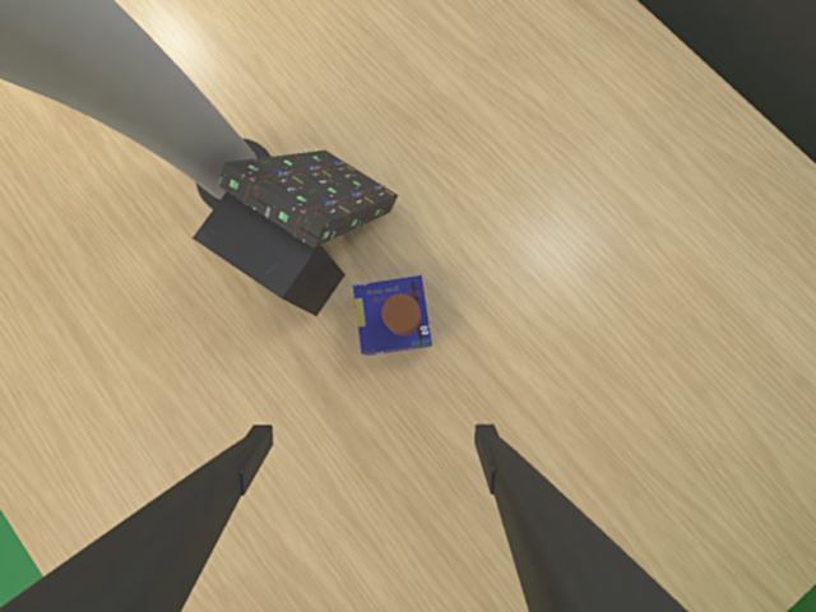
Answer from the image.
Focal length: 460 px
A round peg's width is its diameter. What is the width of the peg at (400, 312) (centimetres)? 3.4 cm.
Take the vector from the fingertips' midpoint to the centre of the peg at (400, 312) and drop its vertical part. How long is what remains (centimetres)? 7.6 cm.
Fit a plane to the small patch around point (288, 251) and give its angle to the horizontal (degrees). 0°.
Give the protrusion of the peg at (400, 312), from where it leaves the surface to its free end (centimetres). 3.7 cm.
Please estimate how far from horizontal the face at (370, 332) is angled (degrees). 0°.
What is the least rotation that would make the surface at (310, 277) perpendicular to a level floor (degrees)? 0°.
